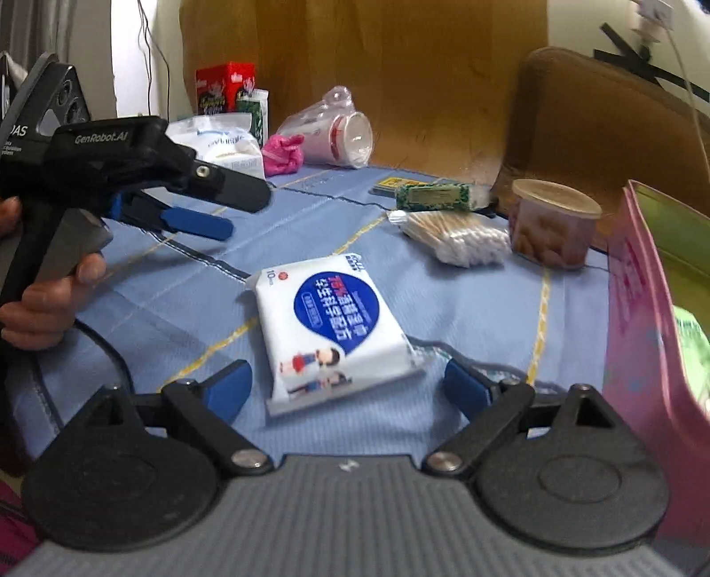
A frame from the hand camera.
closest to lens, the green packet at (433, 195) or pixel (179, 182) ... pixel (179, 182)
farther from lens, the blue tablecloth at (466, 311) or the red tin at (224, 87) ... red tin
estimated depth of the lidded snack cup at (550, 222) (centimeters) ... 21
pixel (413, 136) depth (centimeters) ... 50
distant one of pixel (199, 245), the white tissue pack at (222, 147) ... white tissue pack at (222, 147)
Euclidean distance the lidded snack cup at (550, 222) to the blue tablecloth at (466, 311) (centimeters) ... 10
